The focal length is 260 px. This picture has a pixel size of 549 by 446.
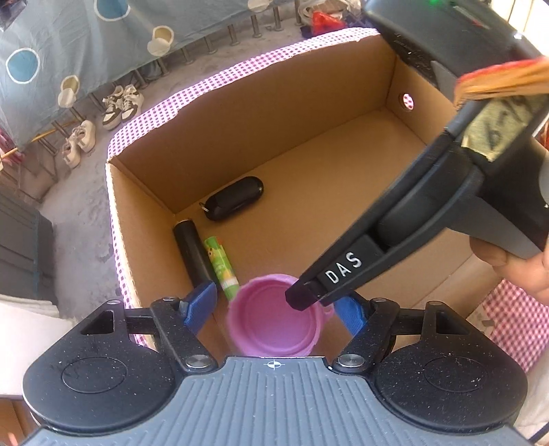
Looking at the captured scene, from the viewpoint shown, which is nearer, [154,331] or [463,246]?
[154,331]

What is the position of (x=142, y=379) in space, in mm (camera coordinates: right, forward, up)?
(-30, 45, -35)

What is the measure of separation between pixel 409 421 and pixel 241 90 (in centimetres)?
21.3

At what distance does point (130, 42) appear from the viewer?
0.850 meters

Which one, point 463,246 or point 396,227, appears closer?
point 396,227

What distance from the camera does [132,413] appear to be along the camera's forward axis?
0.113 ft

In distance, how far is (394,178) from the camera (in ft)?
0.799

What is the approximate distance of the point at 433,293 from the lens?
0.646 ft

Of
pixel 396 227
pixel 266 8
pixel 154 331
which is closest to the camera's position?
pixel 396 227

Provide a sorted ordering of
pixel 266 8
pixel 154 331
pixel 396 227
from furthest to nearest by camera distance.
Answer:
pixel 266 8 > pixel 154 331 > pixel 396 227

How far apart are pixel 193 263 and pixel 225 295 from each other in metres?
0.040

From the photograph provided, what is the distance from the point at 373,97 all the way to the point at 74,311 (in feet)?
3.563

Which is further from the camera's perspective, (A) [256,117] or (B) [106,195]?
(B) [106,195]

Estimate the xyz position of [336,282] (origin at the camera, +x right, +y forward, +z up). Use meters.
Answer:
(0.023, 0.093, -0.021)

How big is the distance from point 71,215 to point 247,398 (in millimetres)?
1228

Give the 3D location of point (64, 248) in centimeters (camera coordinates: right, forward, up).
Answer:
(-89.6, 81.9, -9.5)

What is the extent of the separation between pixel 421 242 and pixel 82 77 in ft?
4.800

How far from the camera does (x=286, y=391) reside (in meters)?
0.047

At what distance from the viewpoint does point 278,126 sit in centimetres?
23.0

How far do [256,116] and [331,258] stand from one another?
6.45 inches

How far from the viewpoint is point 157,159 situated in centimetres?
19.2

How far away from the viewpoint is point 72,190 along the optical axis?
0.937 meters

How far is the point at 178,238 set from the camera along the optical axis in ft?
0.761
